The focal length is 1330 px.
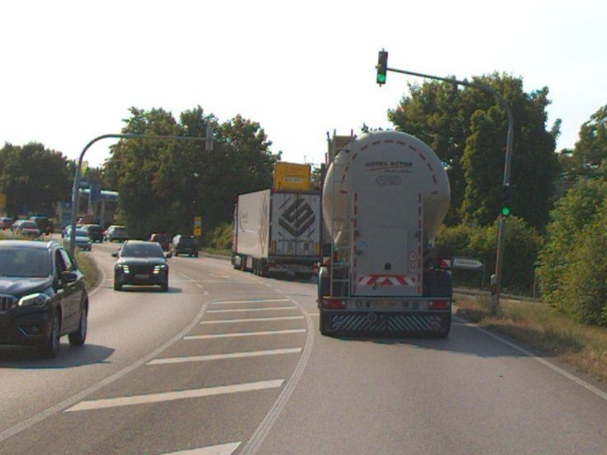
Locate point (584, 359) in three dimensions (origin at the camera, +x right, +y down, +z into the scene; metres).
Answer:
(4.18, 1.87, 19.45)

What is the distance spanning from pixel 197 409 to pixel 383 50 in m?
24.6

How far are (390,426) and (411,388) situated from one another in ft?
11.0

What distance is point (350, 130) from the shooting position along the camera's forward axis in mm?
24948

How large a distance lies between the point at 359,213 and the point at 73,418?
12662 millimetres

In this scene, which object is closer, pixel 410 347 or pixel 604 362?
pixel 604 362

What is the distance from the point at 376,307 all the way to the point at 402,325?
584 millimetres

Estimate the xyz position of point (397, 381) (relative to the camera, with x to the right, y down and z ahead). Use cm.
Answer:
(115, 181, 1632)

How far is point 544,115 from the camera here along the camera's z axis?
64.7 m

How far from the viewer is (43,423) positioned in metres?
12.0

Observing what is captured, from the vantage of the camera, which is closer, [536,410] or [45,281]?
[536,410]

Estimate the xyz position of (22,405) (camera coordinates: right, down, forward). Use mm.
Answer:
(-2734, 1661, 13341)

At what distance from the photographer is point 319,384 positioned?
15747mm

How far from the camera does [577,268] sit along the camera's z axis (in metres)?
32.6

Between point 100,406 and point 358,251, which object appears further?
point 358,251

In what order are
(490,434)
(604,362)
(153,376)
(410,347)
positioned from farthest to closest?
(410,347)
(604,362)
(153,376)
(490,434)

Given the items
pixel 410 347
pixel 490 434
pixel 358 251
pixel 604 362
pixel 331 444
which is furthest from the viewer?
pixel 358 251

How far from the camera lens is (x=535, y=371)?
17.9 m

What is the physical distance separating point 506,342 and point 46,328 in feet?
28.4

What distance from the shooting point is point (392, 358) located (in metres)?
19.9

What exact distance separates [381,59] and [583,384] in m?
21.6

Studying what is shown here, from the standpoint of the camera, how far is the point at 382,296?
26.6 m

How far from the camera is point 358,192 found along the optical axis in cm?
2488
